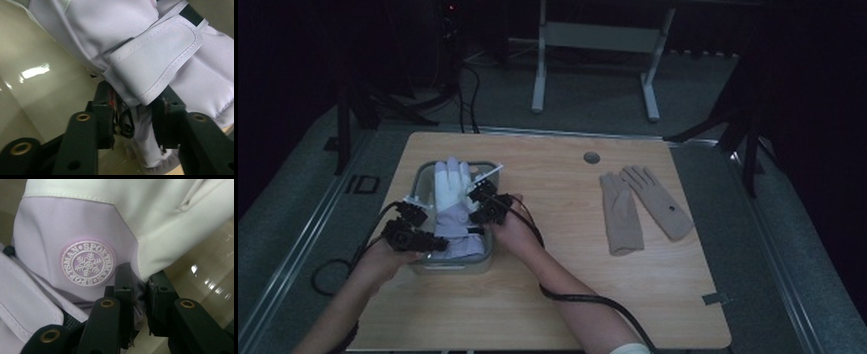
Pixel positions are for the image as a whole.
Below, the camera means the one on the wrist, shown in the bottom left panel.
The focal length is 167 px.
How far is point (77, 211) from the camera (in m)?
0.074
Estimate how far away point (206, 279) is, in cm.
15.0
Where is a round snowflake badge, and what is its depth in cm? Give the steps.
Position in the image: (87, 263)
Endpoints: (61, 263), (113, 263)
Size in pixels = 113 - 61 = 52 px
Real size: about 2.6 cm
Depth = focal length * real size / size in pixels = 167 * 2.6 / 52 = 8.3 cm
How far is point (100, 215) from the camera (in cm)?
7.6
